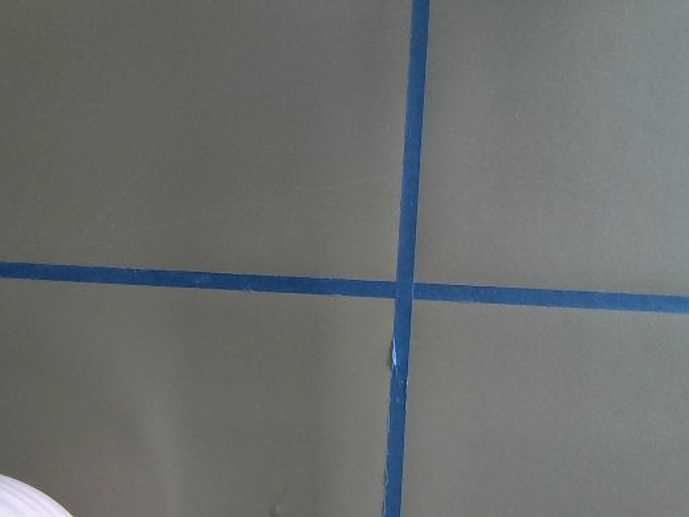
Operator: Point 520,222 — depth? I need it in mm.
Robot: roughly 356 millimeters
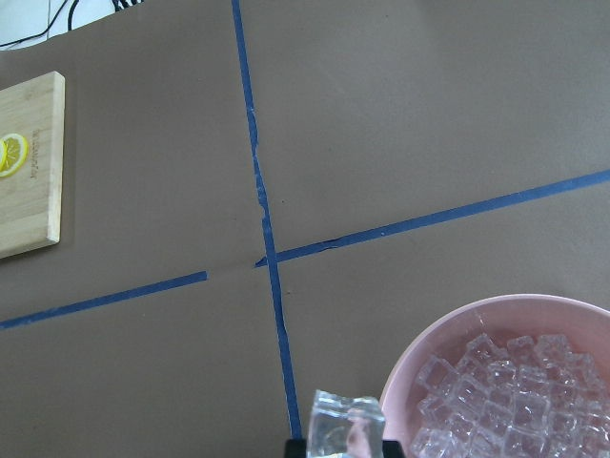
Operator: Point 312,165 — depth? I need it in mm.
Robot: roughly 468 millimeters
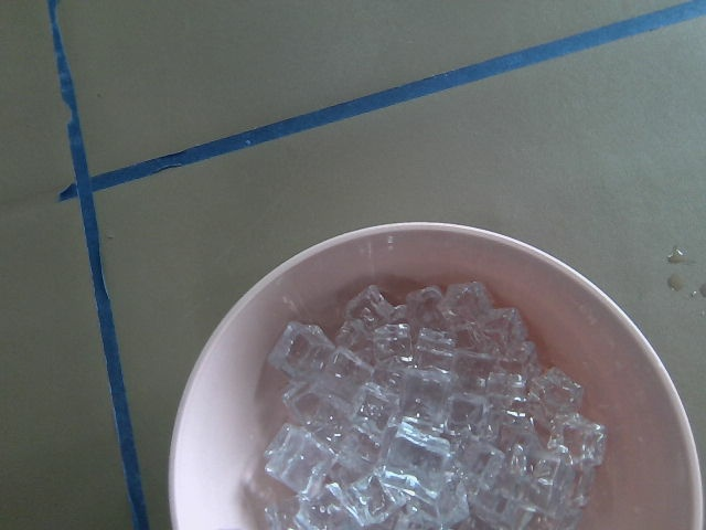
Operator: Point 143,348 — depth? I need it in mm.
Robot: roughly 321 millimeters
